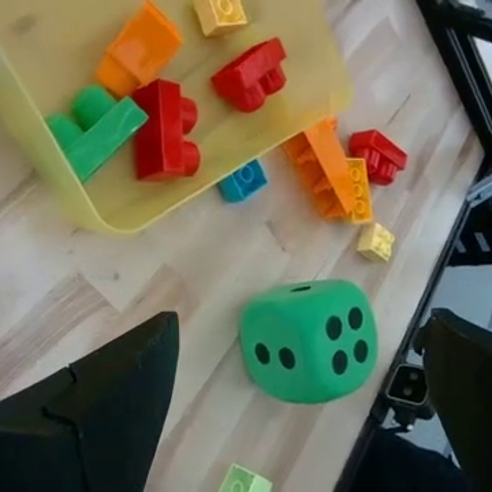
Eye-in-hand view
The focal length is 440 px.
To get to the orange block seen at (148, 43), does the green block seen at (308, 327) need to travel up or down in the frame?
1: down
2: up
2
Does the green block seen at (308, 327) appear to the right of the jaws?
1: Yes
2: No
1
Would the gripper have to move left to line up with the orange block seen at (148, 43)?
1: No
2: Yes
2
